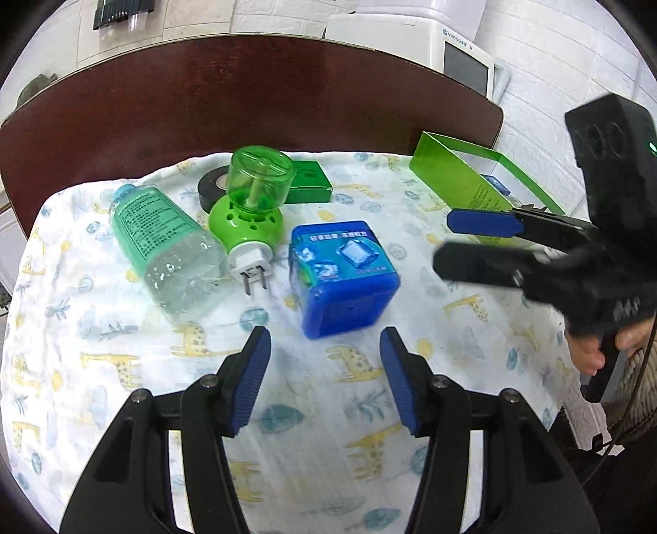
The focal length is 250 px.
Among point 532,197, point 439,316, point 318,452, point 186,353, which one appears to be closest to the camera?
point 318,452

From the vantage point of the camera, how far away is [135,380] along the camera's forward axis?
0.364ft

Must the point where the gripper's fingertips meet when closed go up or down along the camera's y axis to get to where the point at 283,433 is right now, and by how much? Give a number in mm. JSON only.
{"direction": "down", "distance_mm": 57}

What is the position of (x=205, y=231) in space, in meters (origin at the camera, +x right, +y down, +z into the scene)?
(-0.074, -0.022, 0.136)

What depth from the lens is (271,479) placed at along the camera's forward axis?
9.7 centimetres

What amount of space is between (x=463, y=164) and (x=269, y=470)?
0.364m

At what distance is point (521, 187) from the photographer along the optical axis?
1.328ft

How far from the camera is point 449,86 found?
0.910ft

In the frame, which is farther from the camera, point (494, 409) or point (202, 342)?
point (202, 342)

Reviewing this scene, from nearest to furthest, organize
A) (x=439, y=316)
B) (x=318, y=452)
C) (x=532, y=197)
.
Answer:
(x=318, y=452), (x=439, y=316), (x=532, y=197)

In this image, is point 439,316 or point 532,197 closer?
point 439,316

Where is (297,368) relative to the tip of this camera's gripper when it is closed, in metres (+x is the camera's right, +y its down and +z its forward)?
(-0.019, 0.026, 0.014)

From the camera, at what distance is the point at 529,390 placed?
15.3 centimetres

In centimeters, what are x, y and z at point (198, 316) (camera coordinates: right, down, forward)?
(-8.8, 3.2, 15.1)

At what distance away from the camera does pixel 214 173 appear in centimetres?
23.4

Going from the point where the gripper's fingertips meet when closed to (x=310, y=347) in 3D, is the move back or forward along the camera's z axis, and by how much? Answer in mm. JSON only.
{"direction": "forward", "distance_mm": 25}

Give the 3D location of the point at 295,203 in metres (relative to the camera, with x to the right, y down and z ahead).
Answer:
(-0.034, -0.067, 0.249)

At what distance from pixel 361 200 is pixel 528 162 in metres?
0.425

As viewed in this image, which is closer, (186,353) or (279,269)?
(186,353)

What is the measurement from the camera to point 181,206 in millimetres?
219

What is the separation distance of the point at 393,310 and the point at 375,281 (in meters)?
0.065

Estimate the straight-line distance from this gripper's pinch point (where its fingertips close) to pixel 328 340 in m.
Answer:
0.033

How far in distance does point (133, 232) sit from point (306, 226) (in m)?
0.112

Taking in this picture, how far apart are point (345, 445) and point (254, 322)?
9.7 cm

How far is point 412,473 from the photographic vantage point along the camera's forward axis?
107 millimetres

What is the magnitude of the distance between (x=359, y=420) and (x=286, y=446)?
0.045 m

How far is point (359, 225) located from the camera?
159mm
